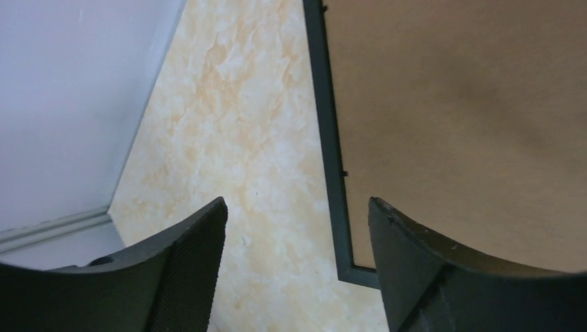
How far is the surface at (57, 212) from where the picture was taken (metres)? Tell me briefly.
The distance from the camera to the surface at (57, 212) is 0.561 metres.
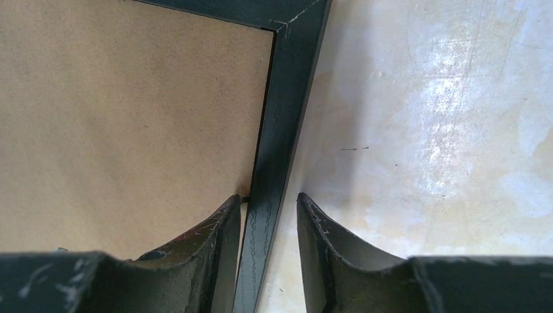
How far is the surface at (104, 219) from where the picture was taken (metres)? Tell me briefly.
The distance from the camera to the surface at (104, 219) is 0.194 metres.
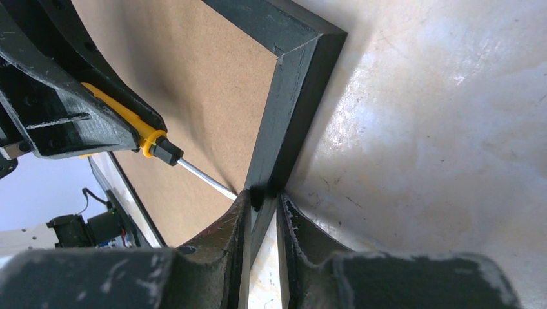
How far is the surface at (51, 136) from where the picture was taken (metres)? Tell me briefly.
The distance from the camera to the surface at (51, 136) is 0.192 metres.
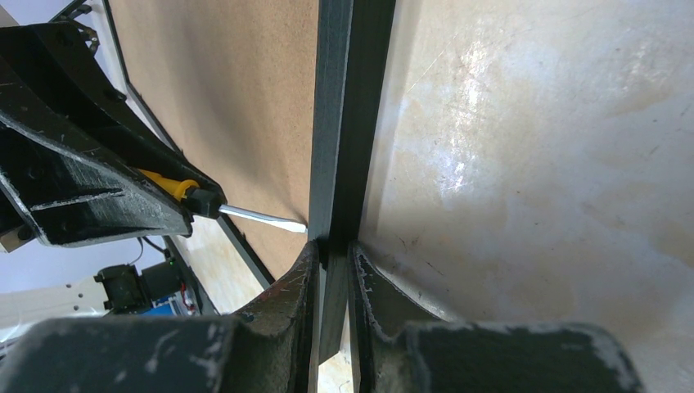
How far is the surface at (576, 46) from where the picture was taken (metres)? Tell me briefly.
The distance from the camera to the surface at (576, 46) is 0.066 metres.
